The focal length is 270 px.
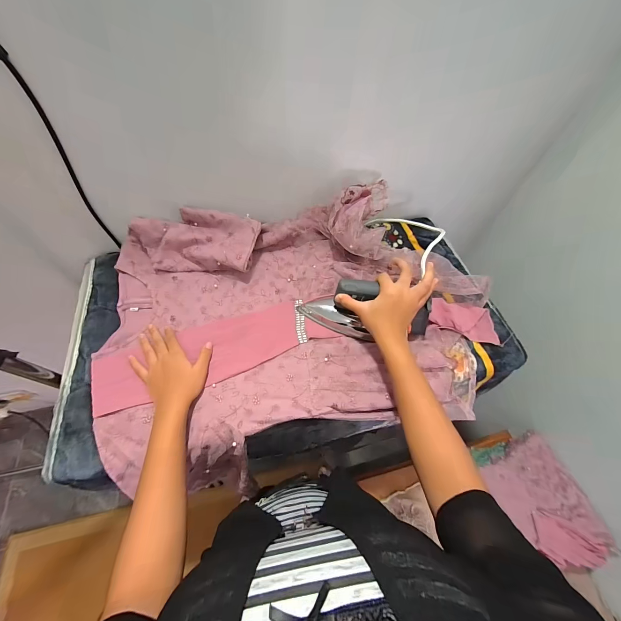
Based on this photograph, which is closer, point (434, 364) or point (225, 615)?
point (225, 615)

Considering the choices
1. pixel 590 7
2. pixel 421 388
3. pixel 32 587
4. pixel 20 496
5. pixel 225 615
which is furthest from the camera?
pixel 20 496

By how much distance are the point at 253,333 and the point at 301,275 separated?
0.149 meters

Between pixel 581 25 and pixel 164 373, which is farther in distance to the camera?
pixel 581 25

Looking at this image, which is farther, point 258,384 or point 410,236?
point 410,236

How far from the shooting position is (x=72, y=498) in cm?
108.3

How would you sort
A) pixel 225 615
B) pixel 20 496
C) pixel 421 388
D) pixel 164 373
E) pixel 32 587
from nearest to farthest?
pixel 225 615
pixel 421 388
pixel 164 373
pixel 32 587
pixel 20 496

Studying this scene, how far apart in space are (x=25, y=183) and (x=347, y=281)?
0.591 metres

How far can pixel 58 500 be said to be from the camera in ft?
3.477

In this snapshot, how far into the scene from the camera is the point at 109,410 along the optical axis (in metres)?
0.403

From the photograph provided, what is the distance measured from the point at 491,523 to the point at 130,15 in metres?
0.698

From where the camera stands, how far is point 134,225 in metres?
0.503

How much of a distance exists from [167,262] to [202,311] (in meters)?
0.121

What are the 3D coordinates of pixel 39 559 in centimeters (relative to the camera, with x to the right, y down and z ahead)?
(-100.0, 91.9, 99.6)

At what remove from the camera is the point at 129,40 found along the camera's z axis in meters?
0.331

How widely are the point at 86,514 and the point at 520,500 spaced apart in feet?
5.032

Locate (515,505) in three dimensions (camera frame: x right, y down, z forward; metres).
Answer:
(0.507, 0.481, 0.666)

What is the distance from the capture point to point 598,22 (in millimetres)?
500

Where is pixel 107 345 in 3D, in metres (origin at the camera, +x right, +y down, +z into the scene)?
(-0.338, 0.058, 0.451)

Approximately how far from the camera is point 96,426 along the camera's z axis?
0.391m

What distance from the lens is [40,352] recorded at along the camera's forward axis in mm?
546

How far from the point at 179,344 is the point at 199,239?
0.205 m

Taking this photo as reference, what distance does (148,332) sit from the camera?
0.469 metres
